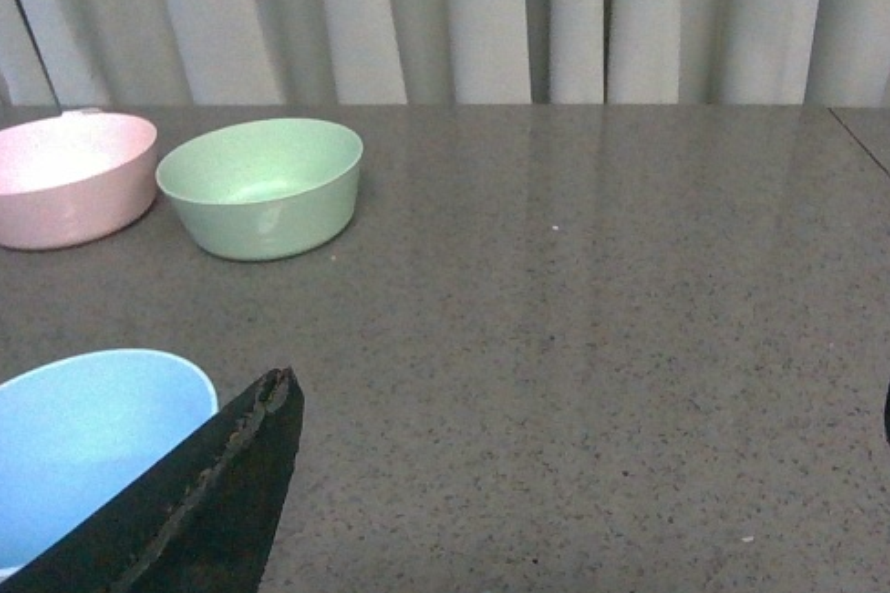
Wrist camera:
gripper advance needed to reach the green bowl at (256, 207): 25.7 cm
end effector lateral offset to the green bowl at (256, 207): 14.5 cm to the left
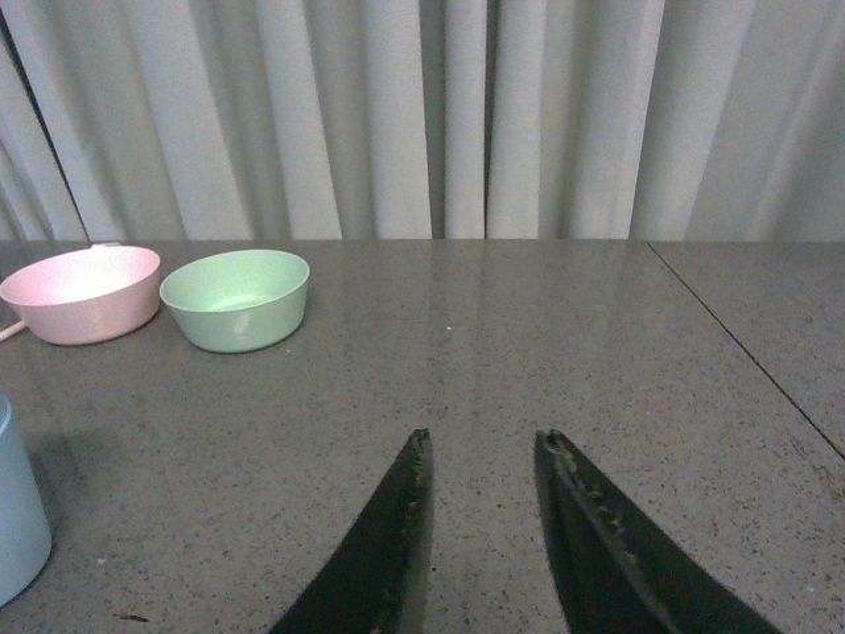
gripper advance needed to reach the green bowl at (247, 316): 25.9 cm
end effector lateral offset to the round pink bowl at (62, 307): 28.1 cm to the left
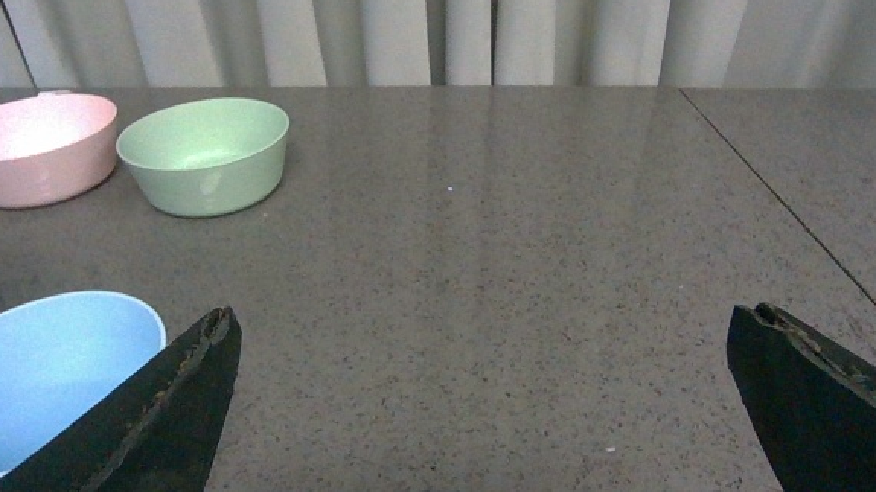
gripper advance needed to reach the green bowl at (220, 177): 26.2 cm
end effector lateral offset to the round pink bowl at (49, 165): 25.9 cm to the left
